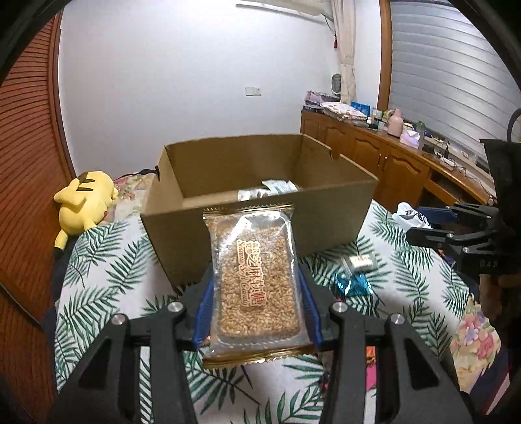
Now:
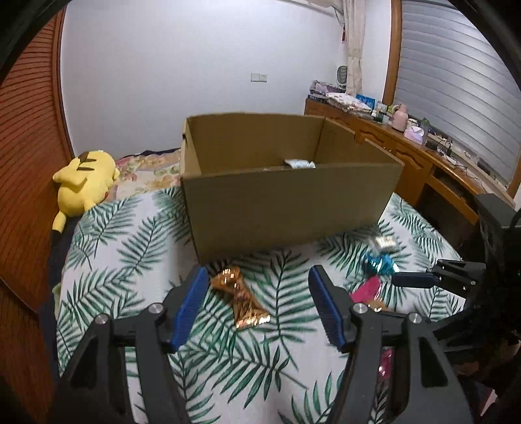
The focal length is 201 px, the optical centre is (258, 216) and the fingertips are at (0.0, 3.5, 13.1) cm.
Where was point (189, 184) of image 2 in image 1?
[151, 219]
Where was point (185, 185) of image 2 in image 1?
[146, 221]
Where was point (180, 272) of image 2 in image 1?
[156, 292]
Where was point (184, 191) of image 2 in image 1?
[145, 226]
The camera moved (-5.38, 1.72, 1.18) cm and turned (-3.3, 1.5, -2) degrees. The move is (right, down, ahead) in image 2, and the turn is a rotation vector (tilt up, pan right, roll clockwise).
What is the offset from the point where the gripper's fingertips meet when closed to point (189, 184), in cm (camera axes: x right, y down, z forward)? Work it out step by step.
Match in image 1: (151, 219)
Lens distortion: too large to triangulate
Estimated depth ≈ 15.7 cm
Right of the camera ≈ -5.7 cm
Down from the camera ≈ -2.7 cm
Offset = (right, down, depth) - fingertips = (-5.7, -2.7, 15.7) - (0.0, 3.5, 13.1) = (-5.7, -6.2, 2.6) cm
Is that point where the fingertips would close? no
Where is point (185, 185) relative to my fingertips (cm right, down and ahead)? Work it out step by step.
Match in image 1: (146, 221)
Lens distortion: too large to triangulate
Estimated depth ≈ 15.7 cm
Right of the camera ≈ -6.1 cm
Down from the camera ≈ -2.6 cm
Offset = (right, down, depth) - fingertips = (-6.1, -2.6, 15.7) - (0.0, 3.5, 13.1) = (-6.1, -6.1, 2.6) cm
Is that point where the fingertips would close? no
